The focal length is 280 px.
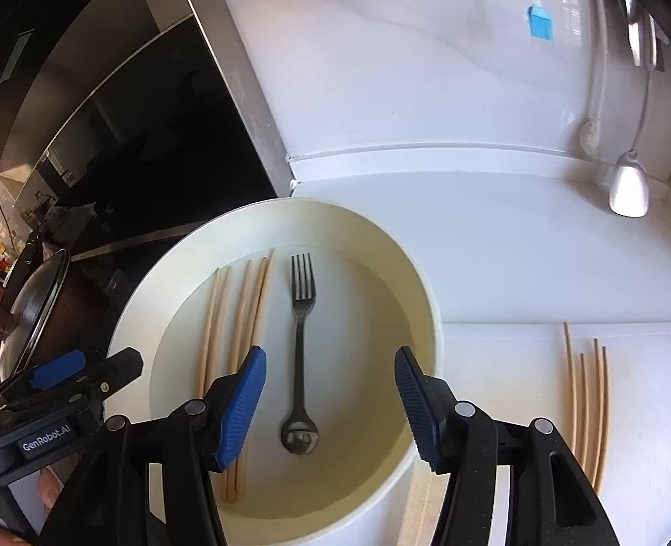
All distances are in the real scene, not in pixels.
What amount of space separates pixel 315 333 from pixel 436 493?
16.0 cm

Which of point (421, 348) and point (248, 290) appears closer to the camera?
point (421, 348)

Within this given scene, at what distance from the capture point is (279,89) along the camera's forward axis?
0.308 m

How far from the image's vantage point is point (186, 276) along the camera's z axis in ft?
0.917

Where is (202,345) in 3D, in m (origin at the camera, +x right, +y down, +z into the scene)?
(-0.128, 0.068, 0.243)

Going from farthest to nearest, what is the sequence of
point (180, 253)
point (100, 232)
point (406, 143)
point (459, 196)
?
point (100, 232) > point (406, 143) > point (459, 196) > point (180, 253)

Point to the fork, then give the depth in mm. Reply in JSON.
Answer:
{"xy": [300, 343], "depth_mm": 220}

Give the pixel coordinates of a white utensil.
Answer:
(589, 132)

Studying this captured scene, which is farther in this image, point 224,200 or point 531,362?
point 224,200

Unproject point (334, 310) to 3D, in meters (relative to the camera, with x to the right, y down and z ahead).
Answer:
(-0.001, 0.031, 0.237)

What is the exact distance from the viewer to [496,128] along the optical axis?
301mm

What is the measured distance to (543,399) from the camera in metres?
0.156

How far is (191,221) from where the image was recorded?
0.412 metres

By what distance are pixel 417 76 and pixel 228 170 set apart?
0.267 meters

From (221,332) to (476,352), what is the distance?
0.227 metres

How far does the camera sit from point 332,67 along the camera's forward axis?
0.280 metres

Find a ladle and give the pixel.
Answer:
(630, 187)

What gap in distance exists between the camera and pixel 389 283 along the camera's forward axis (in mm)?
233

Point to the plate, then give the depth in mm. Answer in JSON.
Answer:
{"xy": [420, 306], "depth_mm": 177}

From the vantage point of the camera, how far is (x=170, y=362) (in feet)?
0.790

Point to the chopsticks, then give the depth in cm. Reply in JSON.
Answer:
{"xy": [241, 324], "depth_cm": 24.5}

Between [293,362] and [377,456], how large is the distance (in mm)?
99
